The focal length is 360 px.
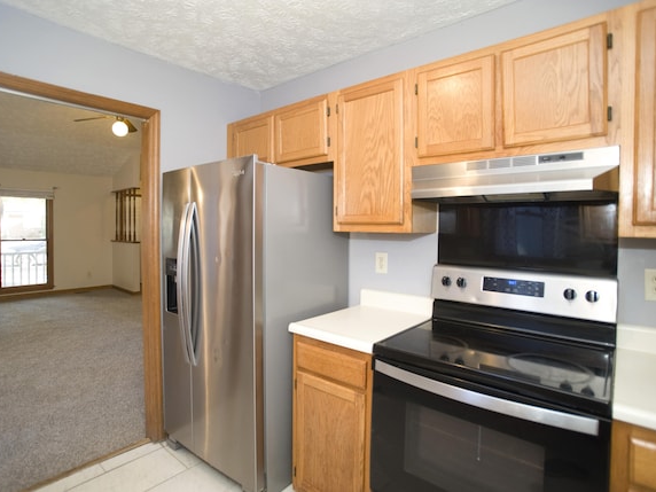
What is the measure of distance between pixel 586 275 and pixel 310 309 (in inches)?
51.5

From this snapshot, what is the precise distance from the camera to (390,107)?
1.79 m

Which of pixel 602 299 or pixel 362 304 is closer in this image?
pixel 602 299

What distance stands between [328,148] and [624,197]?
52.5 inches

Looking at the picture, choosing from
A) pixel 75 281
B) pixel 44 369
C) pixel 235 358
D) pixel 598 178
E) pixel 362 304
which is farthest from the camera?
pixel 75 281

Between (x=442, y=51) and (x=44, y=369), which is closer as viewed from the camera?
(x=442, y=51)

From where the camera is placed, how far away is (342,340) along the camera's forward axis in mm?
1623

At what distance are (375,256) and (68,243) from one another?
7.26 meters

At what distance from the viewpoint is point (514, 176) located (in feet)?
4.66

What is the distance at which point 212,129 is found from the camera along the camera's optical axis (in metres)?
2.61

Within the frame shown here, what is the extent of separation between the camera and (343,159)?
1975 millimetres

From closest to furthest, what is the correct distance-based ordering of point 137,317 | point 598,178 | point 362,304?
point 598,178 → point 362,304 → point 137,317

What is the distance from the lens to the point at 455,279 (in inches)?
73.1

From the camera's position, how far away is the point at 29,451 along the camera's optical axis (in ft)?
7.12

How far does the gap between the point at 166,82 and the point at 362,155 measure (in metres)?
1.46

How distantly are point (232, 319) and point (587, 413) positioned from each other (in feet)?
4.80

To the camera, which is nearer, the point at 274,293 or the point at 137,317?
the point at 274,293

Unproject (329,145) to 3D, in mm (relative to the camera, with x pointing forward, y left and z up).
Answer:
(2041, -7, 575)

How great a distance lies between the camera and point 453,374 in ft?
4.24

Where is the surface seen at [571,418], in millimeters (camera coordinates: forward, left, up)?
(1070, -706, -500)

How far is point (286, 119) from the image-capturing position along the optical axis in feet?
7.37

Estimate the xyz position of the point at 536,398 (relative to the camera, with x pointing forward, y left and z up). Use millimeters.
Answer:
(1132, -640, -471)

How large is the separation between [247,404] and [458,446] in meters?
1.00
